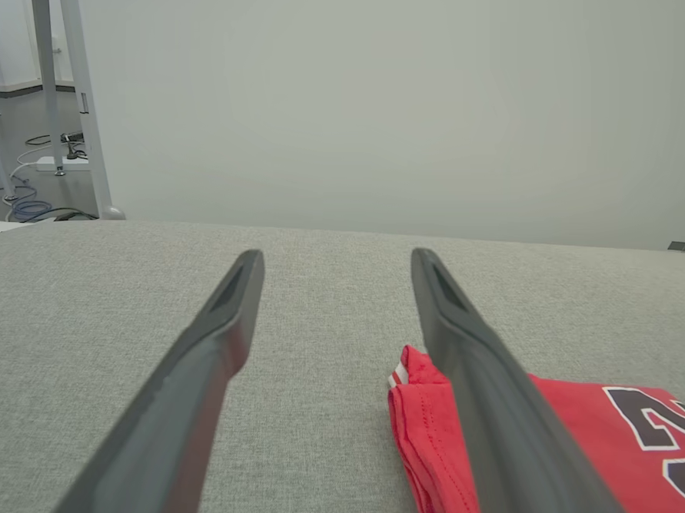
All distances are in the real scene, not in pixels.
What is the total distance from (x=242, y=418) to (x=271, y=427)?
1.9 cm

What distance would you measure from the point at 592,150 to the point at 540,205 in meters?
0.13

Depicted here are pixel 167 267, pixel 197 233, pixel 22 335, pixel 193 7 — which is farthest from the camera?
pixel 193 7

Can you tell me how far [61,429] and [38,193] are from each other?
4.607 feet

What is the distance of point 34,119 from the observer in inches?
76.54

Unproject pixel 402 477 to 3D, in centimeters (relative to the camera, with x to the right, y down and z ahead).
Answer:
(3.5, 12.8, 22.4)

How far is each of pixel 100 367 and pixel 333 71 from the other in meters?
0.53

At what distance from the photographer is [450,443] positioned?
21.8cm

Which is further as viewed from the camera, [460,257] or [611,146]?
[611,146]

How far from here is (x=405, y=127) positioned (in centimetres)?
64.6

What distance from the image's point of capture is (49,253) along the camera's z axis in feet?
1.21

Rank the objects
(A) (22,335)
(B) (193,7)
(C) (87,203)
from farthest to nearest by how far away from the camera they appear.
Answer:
(C) (87,203) > (B) (193,7) > (A) (22,335)

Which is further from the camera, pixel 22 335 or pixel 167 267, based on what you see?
pixel 167 267

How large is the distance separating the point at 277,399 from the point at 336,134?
503mm

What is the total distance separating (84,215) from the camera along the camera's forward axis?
1.08m

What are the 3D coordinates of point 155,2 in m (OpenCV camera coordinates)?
(-0.283, -0.387, 0.526)

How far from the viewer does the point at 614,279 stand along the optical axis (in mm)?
459

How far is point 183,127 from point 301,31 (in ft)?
0.85

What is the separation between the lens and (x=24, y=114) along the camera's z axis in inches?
80.09

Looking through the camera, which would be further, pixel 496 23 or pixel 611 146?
pixel 611 146

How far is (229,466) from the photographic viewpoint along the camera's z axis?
0.707ft

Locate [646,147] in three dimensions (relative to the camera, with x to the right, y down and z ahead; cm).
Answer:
(55.1, -19.7, 68.1)

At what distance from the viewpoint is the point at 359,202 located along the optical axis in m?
0.72
